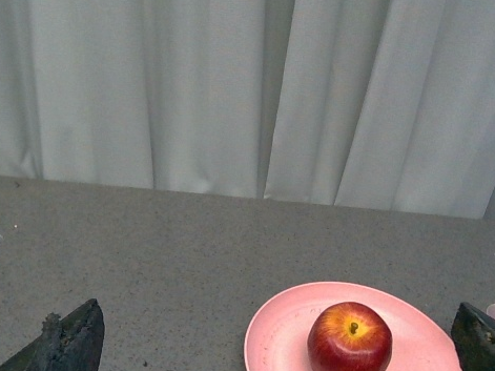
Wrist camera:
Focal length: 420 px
1. What is the full left/right, up/down, forward/back move of the jaws toward the apple?
To get to the apple: 93 millimetres right, 204 millimetres down and 201 millimetres forward.
